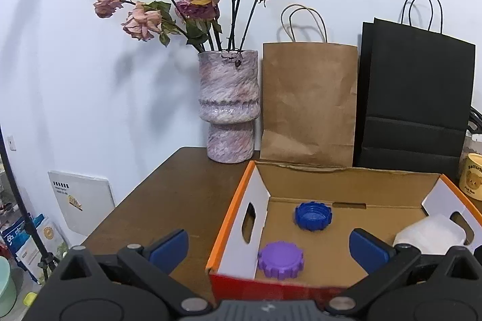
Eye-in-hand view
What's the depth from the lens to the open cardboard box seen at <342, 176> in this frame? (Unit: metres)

0.38 metres

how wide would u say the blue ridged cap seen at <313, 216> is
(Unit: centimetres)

5 centimetres

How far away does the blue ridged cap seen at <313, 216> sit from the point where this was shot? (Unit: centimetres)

34 centimetres

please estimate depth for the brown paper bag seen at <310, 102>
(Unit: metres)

0.51 metres

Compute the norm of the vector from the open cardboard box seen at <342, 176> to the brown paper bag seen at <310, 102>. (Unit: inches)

8 inches

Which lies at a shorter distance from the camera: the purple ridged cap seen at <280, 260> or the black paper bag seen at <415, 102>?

the purple ridged cap

